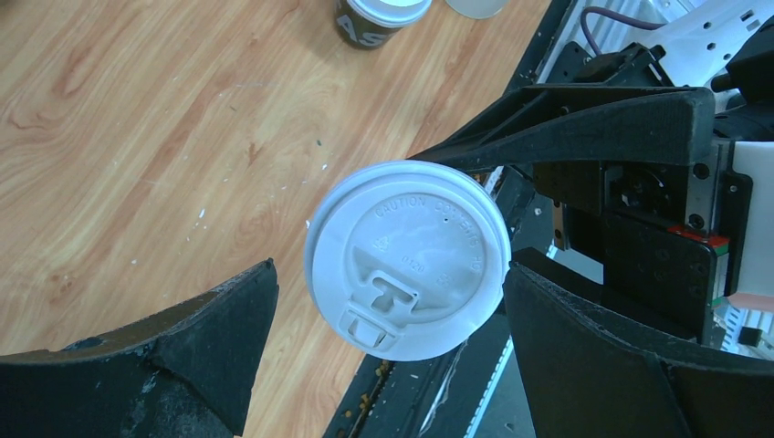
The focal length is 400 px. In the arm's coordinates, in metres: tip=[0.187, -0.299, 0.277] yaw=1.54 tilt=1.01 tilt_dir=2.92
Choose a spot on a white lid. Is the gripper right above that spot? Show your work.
White lid: pixel (407, 251)
Where the gripper would land: (380, 268)
Offset right in the image: about 0.010 m
Offset up in the image: about 0.006 m
Image right, in the arm's axes = (cos(yaw), sin(yaw)) = (cos(1.54), sin(1.54)) = (0.031, 1.000)
Image up, in the arm's axes = (-sin(yaw), cos(yaw)) = (-1.000, 0.031)
Move = offset right * image right + offset up * image up = 0.010 * (0.031, 1.000) + 0.006 * (-1.000, 0.031) = (-0.006, 0.010) m
Goal = tip + move = (0.187, -0.299) + (-0.006, 0.010) = (0.181, -0.289) m
Distance to move = sqrt((-0.006)^2 + 0.010^2) = 0.012 m
Lined up (within 0.02 m)? 0.012 < 0.02, so yes
